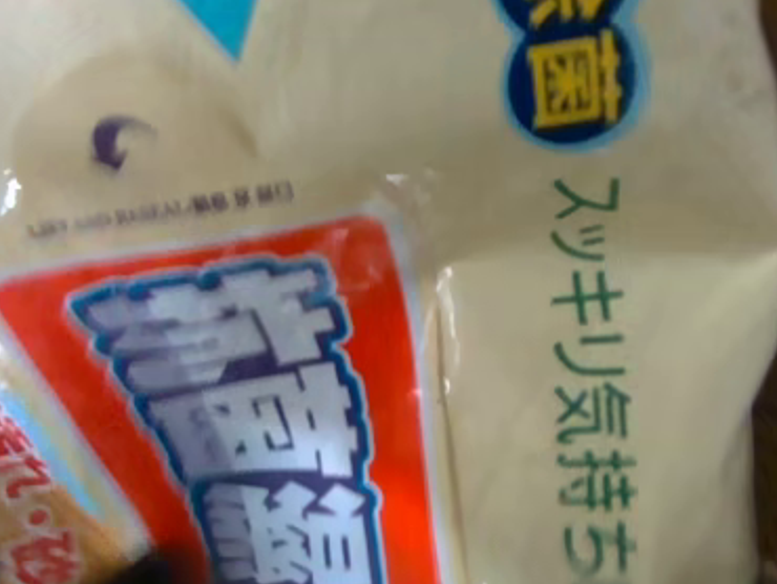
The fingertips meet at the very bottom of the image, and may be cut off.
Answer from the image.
**Which way to the snack bag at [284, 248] from the tool tip, left or right?**
left

